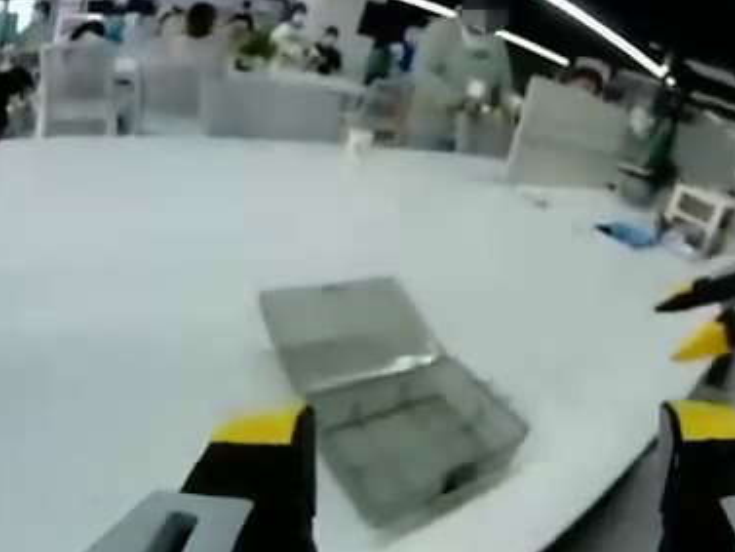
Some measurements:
(1) How far off is the surface at <266, 45> from the surface at <383, 86>?
Solution: Around 109 cm.
(2) How far off is the surface at <351, 8> from the surface at <712, 118>?
Solution: Around 505 cm.
(3) How far off is the surface at <275, 435> from the surface at <724, 160>?
Solution: Around 608 cm.
(4) Could you estimate how far the surface at <383, 86> is from the camera?
Solution: Around 295 cm.
